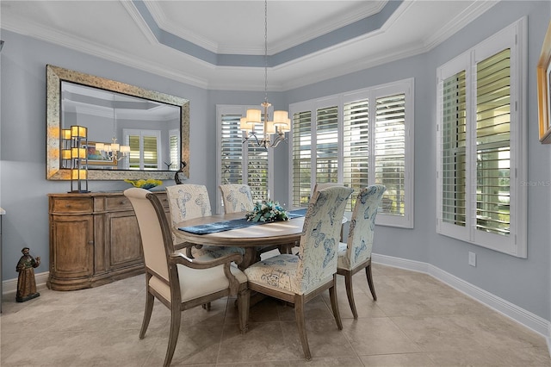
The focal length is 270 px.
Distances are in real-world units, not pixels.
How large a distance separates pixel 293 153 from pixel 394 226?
1.95 meters

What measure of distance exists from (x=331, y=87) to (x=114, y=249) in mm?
3689

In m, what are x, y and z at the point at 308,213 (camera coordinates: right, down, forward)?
(0.21, 0.19, 1.73)

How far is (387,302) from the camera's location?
8.51ft

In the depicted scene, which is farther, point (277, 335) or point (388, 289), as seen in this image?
point (388, 289)

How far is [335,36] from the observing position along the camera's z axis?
346cm

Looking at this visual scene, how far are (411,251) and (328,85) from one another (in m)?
2.68

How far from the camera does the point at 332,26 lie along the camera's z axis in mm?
3432

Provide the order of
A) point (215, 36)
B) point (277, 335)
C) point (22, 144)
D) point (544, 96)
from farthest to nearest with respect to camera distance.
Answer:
point (215, 36), point (22, 144), point (277, 335), point (544, 96)

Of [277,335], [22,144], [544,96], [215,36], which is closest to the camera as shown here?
[544,96]

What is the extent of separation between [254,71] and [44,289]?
3.80 meters

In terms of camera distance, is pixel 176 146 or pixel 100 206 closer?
pixel 100 206

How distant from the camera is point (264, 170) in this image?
187 inches

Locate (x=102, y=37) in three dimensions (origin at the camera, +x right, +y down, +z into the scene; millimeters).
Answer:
(-2009, -1698, 3182)

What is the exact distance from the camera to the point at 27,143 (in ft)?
9.45

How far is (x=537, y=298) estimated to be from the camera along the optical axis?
7.03ft

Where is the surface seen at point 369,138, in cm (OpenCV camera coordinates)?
(131, -63, 381)

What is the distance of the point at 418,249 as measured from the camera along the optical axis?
348cm

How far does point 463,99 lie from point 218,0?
280 centimetres

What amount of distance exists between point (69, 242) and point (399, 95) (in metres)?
4.24

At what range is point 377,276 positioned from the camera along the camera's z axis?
3.32m

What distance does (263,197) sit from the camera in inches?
188

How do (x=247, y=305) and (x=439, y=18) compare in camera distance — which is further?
(x=439, y=18)
